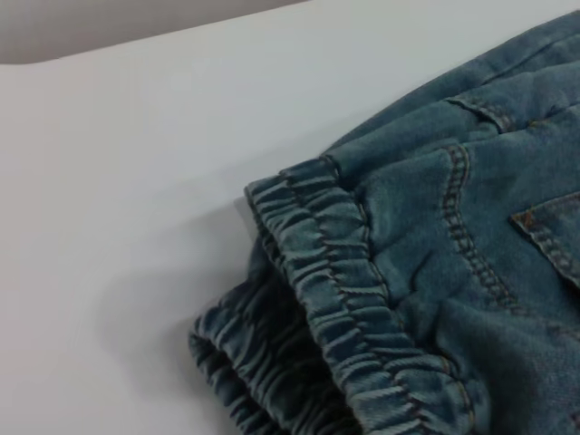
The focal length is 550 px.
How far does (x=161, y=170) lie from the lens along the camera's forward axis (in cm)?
25.6

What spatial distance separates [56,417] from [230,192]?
114 millimetres

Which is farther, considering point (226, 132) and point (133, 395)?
point (226, 132)

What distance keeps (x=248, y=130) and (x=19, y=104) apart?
0.365ft

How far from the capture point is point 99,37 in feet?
1.089

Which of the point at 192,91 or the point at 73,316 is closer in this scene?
the point at 73,316

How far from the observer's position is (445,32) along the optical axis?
0.329 meters

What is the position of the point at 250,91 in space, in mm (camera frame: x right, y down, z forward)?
(-17, -67, 289)

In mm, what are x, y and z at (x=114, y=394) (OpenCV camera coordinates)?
(-61, 63, 201)

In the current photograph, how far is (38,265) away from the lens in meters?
0.224

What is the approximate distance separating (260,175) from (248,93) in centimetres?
5.3

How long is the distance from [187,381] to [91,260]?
6.5 centimetres

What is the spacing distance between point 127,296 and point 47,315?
30 millimetres

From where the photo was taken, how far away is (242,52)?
0.305 metres

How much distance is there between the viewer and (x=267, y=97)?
0.945 feet

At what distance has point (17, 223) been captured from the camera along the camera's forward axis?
0.234 metres

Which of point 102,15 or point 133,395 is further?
point 102,15

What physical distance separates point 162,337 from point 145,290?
0.021m

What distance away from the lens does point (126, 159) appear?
0.257 metres

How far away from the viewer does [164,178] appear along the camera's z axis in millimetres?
253

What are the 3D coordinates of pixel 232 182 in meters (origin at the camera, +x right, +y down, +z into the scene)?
(-0.024, -0.017, 0.256)
